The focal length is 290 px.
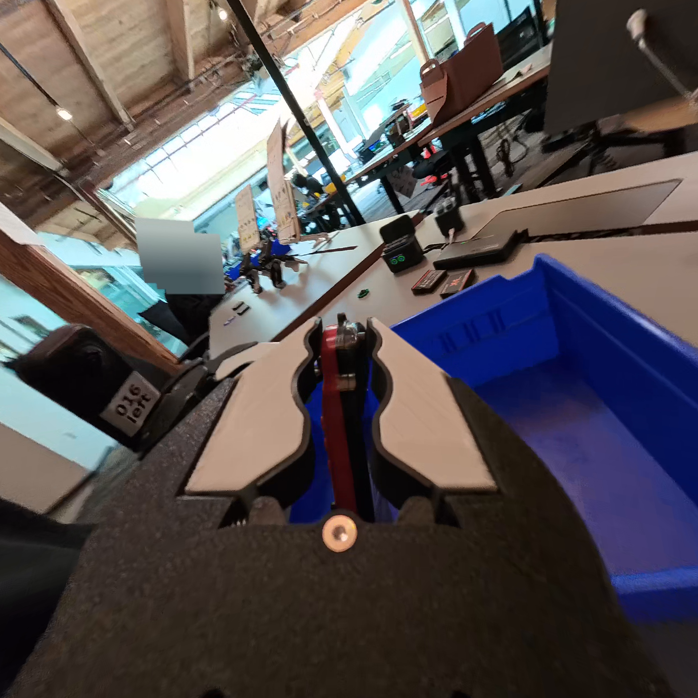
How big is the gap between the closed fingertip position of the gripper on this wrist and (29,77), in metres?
5.29

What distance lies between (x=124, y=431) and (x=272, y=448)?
20.2 centimetres

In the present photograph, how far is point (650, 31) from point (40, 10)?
4.95 metres

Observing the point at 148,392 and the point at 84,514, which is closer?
the point at 148,392

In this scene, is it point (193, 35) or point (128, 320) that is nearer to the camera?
point (128, 320)

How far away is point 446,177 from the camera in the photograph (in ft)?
10.09

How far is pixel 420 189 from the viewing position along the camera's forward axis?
4.33 meters

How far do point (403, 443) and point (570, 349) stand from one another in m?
0.25

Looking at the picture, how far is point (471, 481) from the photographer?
6.5cm

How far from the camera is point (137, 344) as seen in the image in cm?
163.1

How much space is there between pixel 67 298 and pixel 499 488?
6.653ft

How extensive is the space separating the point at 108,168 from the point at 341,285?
623.5 centimetres

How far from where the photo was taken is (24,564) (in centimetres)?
20.9

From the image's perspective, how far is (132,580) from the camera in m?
0.05

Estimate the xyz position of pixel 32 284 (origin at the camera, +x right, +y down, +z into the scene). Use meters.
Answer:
(-1.515, -0.309, 1.402)

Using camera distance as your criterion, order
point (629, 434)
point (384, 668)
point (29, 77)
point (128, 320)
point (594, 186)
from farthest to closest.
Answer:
1. point (29, 77)
2. point (128, 320)
3. point (594, 186)
4. point (629, 434)
5. point (384, 668)

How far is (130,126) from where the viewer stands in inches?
181.11

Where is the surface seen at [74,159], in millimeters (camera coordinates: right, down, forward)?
(-4182, -2885, 4465)

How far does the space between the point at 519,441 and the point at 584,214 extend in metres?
0.49

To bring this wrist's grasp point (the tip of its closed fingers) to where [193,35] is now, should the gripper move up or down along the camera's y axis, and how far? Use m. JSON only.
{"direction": "up", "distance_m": 4.556}

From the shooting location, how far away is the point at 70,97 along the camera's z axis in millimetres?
3779

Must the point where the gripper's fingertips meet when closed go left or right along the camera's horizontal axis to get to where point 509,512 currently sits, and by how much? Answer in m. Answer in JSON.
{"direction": "right", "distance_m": 0.032}

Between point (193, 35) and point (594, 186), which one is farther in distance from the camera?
point (193, 35)

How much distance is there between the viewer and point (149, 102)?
15.691 ft

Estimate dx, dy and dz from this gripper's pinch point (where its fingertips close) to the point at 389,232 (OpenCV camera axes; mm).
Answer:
(89, -241, 489)

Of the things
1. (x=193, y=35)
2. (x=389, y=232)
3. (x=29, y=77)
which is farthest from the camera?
(x=193, y=35)

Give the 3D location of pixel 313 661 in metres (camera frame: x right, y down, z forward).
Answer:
(-0.005, 0.042, 0.039)
